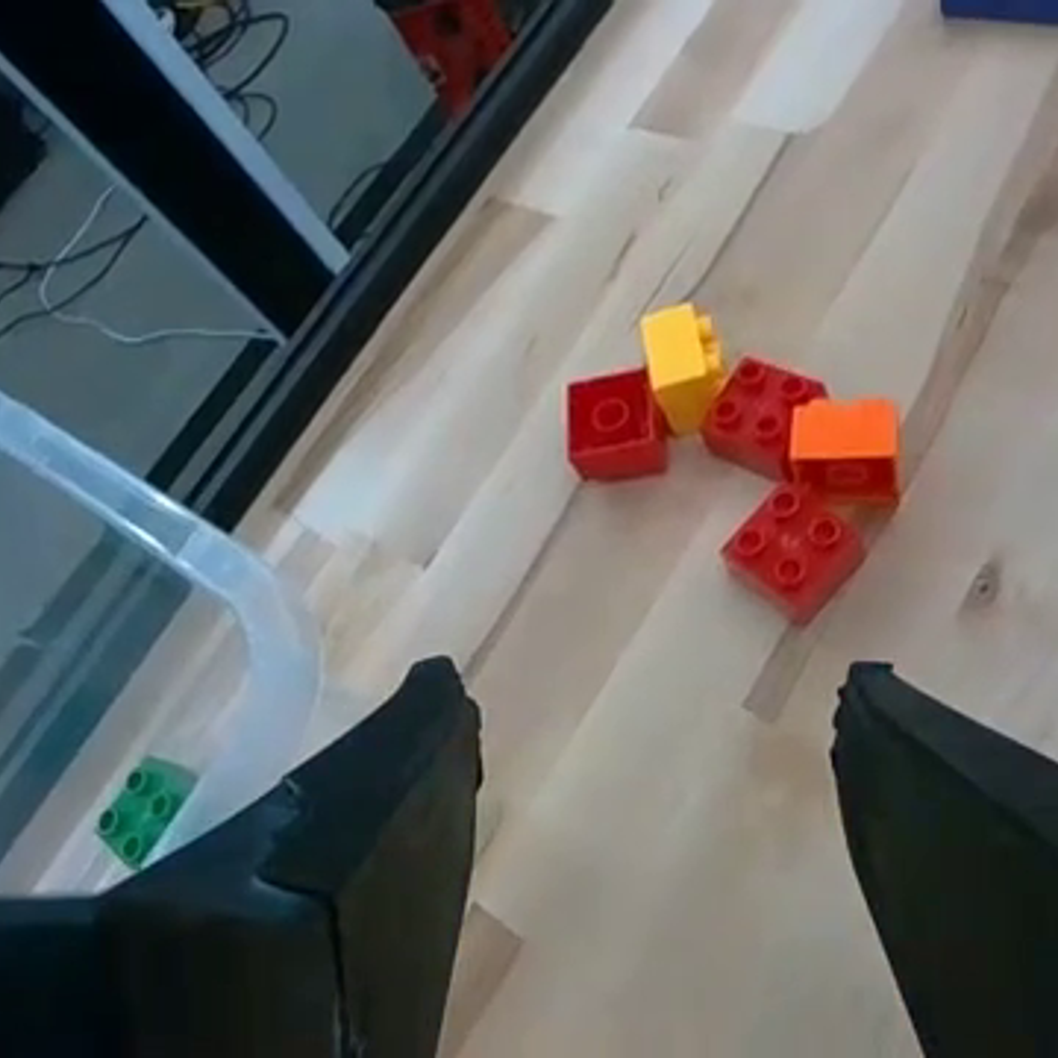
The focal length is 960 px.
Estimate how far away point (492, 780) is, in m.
0.320
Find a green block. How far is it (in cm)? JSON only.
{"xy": [157, 789], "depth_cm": 33.7}
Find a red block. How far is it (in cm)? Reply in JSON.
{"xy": [794, 548], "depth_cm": 29.6}
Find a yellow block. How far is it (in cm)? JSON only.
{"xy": [677, 327], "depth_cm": 33.1}
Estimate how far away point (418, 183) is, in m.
0.429
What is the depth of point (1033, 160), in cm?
34.7
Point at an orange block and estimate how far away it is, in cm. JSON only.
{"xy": [841, 454], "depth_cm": 29.0}
